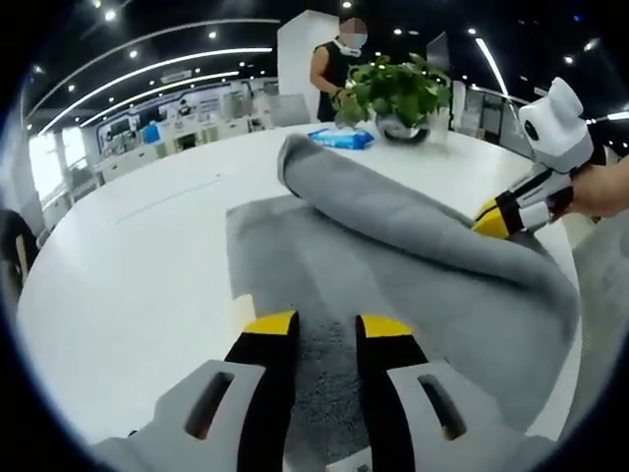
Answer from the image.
Question: how far away is the blue packet located at 344,139 from the camera in this shot
In centimeters, please. Answer in JSON.
Answer: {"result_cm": 50.5}

Question: Is the potted plant located at 397,93 in front of the grey towel located at 424,237, as seen from the camera? Answer in JSON.
Answer: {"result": false}

Question: Report the depth value at the person located at 339,70. In centimeters, please. Answer in JSON.
Answer: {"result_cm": 117.8}

Question: depth from camera for pixel 479,206
In centimeters, please. Answer in JSON.
Answer: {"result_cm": 25.6}

Question: Does pixel 344,352 sit beyond the 8 cm mark from the camera? Answer in JSON.
Answer: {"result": true}

Question: Find the depth of pixel 406,276. In centimeters, please. Answer in JSON.
Answer: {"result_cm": 14.2}

Question: How much is the distance from pixel 215,123 to the person located at 339,70, in centimeters? Answer in JSON.
Answer: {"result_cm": 182.1}

Question: Would you say pixel 432,217 or pixel 215,123 is farther from the camera? Answer in JSON.
Answer: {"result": "pixel 215,123"}

